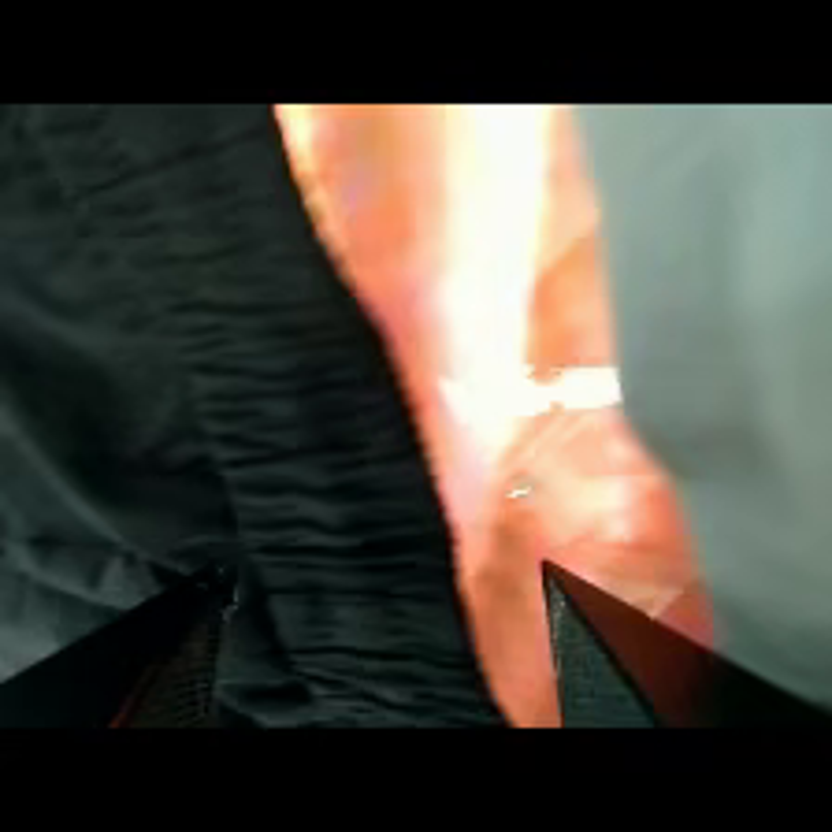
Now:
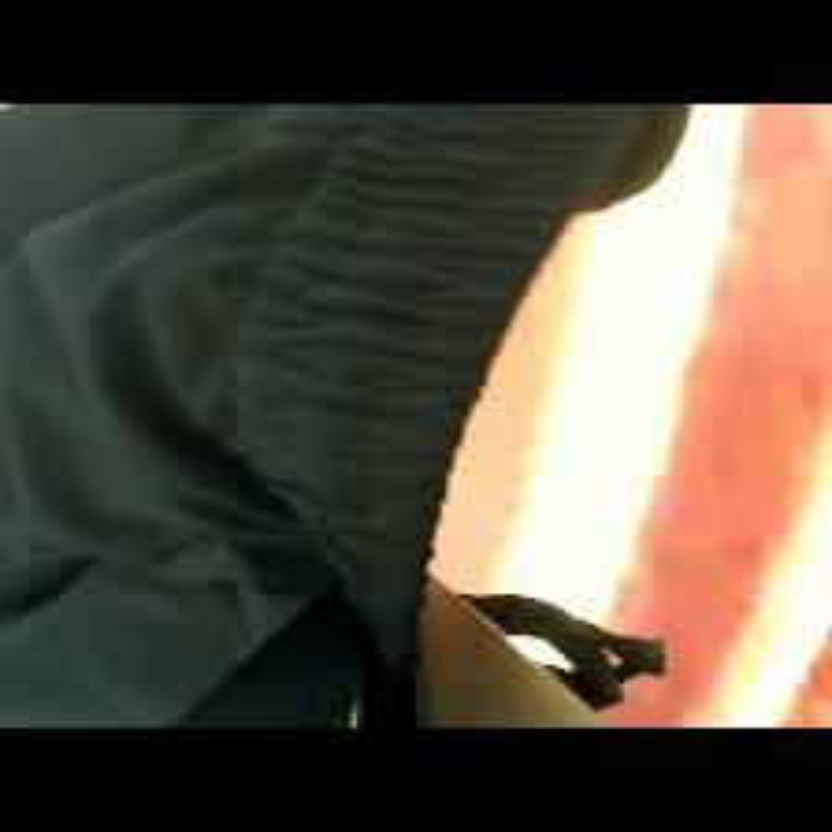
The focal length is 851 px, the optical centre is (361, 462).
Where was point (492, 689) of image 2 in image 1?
on the gripper
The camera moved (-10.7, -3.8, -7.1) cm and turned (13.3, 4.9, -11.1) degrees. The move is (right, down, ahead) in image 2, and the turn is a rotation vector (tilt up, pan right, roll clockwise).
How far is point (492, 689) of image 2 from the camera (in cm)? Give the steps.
In image 1: it moves with the camera, so can't triangulate
Depth by eye ≈ 10.7 cm
